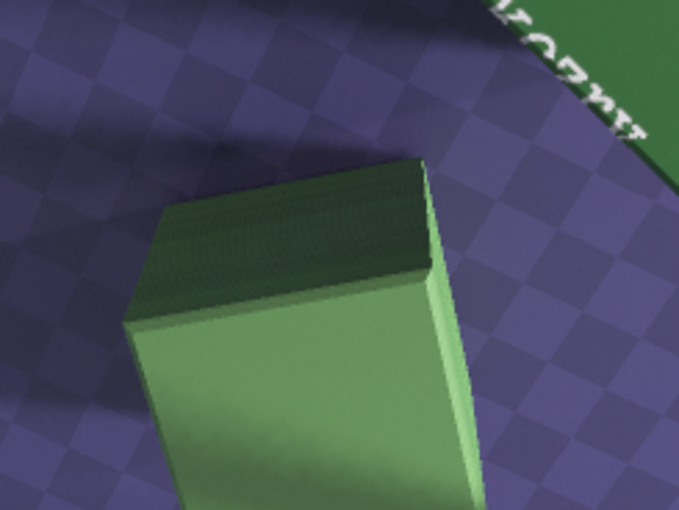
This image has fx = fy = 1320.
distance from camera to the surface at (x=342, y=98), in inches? about 7.0 inches
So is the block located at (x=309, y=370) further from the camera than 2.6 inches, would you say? yes
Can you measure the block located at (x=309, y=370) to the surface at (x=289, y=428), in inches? about 0.3 inches
